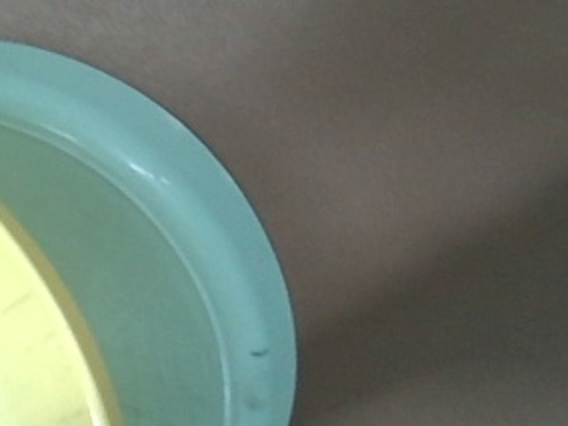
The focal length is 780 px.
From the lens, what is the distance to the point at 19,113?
0.199 m

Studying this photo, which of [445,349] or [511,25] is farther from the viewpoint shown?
[445,349]

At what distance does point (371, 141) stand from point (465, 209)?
3.0 cm

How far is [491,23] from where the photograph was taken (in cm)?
19.3

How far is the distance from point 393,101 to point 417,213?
0.030 metres

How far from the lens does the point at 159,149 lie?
19.9 cm

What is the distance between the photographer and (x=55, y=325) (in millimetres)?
164

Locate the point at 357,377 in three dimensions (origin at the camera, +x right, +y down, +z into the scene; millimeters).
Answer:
(20, 46, 220)

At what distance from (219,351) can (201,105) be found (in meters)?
0.066

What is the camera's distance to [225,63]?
0.654ft

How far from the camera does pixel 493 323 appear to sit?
21.3 cm

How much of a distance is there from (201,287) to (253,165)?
35 mm

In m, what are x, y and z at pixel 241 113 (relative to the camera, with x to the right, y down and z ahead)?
(-0.012, -0.026, 0.203)

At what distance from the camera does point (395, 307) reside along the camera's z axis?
214 mm

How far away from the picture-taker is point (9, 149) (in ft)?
0.657

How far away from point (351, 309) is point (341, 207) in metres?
0.029

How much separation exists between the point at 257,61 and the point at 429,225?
2.41 inches

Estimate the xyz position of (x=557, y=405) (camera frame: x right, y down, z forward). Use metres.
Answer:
(0.073, 0.052, 0.218)

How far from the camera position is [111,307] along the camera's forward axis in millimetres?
203
